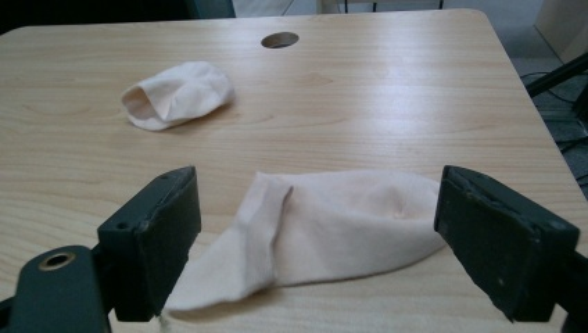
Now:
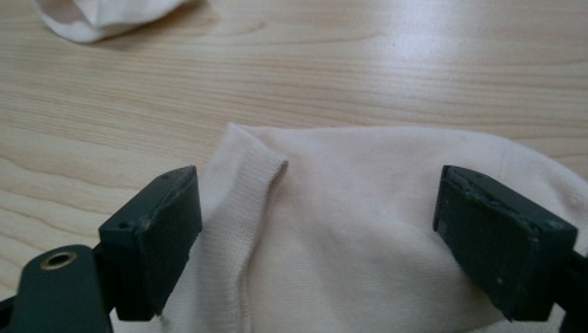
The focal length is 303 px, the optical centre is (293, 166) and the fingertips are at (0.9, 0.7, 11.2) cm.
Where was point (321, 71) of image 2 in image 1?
[310, 142]
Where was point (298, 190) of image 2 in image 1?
[299, 205]
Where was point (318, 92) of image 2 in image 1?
[309, 154]
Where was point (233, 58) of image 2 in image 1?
[254, 137]
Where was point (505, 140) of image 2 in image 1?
[414, 175]
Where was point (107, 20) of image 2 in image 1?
[175, 116]
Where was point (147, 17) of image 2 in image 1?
[199, 114]
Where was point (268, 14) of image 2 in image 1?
[274, 110]
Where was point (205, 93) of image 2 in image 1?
[238, 158]
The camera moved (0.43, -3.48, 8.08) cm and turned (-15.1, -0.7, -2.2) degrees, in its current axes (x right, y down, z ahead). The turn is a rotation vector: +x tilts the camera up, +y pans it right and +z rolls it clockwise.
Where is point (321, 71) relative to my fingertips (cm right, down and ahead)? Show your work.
Same point in image 1: (310, 142)
Lens distortion: small
Corrected for the turn = (310, 142) rotated by (15.1, 0.7, 2.2) degrees = (317, 59)
Parallax in y = 59 - 71 = -12 px
Pixels from centre = 59 - 166 = -107 px
Depth = (focal length * move down - pixels from centre * move ahead) / parallax = (303 * (-3.48) - (-107) * 8.08) / (-12) = (-1054.44 - (-864.56)) / (-12) = -189.88 / (-12) = 15.8 cm
Right of the camera = (x - centre x) * depth / focal length = (321 - 293) * 15.8 / 303 = 1.5 cm
Down from the camera = (y - centre y) * depth / focal length = (71 - 166) * 15.8 / 303 = -5.0 cm
From the fingertips = (right, down, depth) - fingertips = (1.5, -5.0, 15.8) - (0.9, 0.7, 11.2) = (0.6, -5.7, 4.6) cm
Between the fingers? no
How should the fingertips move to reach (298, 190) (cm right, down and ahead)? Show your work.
Same point in image 1: (299, 205)
Lens distortion: small
Corrected for the turn = (299, 205) rotated by (15.1, 0.7, 2.2) degrees = (303, 125)
Parallax in y = 125 - 190 = -65 px
Pixels from centre = 125 - 166 = -41 px
Depth = (focal length * move down - pixels from centre * move ahead) / parallax = (303 * (-3.48) - (-41) * 8.08) / (-65) = (-1054.44 - (-331.28)) / (-65) = -723.16 / (-65) = 11.1 cm
Right of the camera = (x - centre x) * depth / focal length = (298 - 293) * 11.1 / 303 = 0.2 cm
Down from the camera = (y - centre y) * depth / focal length = (190 - 166) * 11.1 / 303 = 0.9 cm
From the fingertips = (right, down, depth) - fingertips = (0.2, 0.9, 11.1) - (0.9, 0.7, 11.2) = (-0.7, 0.2, -0.1) cm
Between the fingers? yes
